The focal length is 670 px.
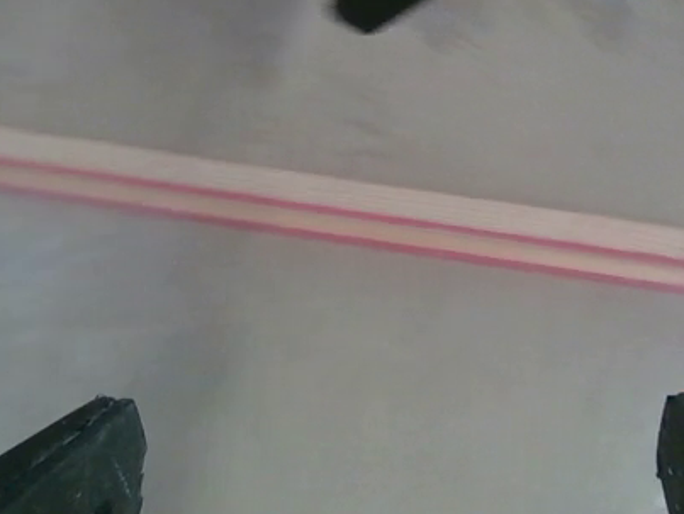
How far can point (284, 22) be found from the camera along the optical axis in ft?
1.056

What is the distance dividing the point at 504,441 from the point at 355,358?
2.47 inches

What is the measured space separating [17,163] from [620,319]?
25.6 centimetres

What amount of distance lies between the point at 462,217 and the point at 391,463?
0.315 ft

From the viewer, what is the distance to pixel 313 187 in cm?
27.2

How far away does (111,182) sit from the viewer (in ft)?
0.936

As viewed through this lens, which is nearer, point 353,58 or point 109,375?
point 109,375

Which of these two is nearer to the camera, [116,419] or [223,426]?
[116,419]

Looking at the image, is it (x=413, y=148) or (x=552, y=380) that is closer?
(x=552, y=380)

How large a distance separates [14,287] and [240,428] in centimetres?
10.9

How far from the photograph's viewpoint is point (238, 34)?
32.0 cm

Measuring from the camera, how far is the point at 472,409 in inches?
9.79

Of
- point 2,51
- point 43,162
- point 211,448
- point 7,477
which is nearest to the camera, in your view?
point 7,477

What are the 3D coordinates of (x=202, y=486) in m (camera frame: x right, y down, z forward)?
(-0.048, 0.080, 0.244)

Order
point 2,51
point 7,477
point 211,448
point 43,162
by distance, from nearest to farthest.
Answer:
1. point 7,477
2. point 211,448
3. point 43,162
4. point 2,51

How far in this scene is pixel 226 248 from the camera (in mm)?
277

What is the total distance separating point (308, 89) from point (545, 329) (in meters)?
0.151

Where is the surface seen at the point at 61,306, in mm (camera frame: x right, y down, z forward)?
(-110, 19, 271)

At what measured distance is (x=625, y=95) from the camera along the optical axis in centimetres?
29.9

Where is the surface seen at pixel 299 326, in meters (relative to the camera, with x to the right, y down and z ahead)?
(-0.016, 0.027, 0.264)

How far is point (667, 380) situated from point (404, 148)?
0.143 meters

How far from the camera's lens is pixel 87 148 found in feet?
0.925

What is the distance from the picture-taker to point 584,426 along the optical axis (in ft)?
0.802
